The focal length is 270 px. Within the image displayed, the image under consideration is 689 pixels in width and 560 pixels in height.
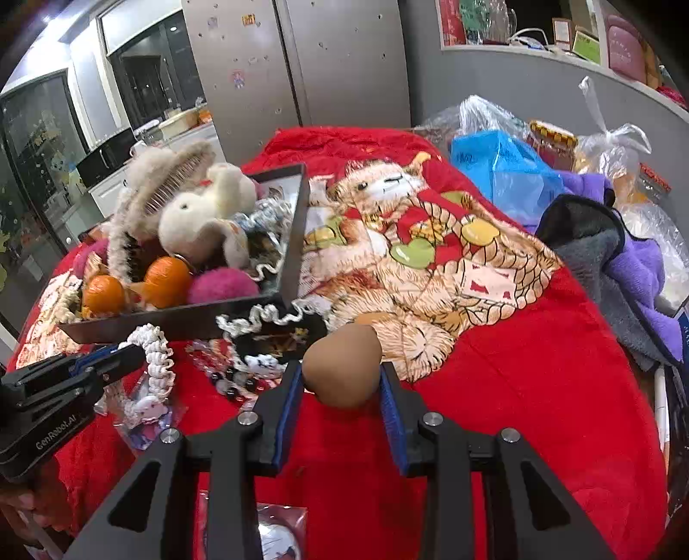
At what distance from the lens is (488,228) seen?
19.0 cm

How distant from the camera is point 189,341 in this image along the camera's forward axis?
0.598 feet

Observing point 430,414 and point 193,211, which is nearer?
point 430,414

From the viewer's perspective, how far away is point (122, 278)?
175mm

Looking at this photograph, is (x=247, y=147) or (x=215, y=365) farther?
(x=247, y=147)

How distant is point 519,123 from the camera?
289mm

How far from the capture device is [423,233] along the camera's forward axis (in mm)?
216

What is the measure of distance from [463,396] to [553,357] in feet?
0.24

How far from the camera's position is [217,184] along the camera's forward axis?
0.19 metres

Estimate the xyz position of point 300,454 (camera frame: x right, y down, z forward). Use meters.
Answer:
(-0.021, 0.084, 0.123)

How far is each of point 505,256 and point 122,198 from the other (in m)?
0.33

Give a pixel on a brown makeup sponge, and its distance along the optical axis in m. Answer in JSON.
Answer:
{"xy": [342, 371], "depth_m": 0.106}

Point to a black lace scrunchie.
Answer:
[276, 328]

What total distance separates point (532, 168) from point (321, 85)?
41.65 inches

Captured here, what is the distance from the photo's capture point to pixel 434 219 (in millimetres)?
216

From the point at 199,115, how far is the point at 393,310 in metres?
1.96

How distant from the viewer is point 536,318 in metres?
0.15

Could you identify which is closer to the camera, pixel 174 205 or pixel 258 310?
pixel 258 310

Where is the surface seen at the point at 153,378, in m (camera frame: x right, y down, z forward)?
(-0.110, 0.048, 0.123)
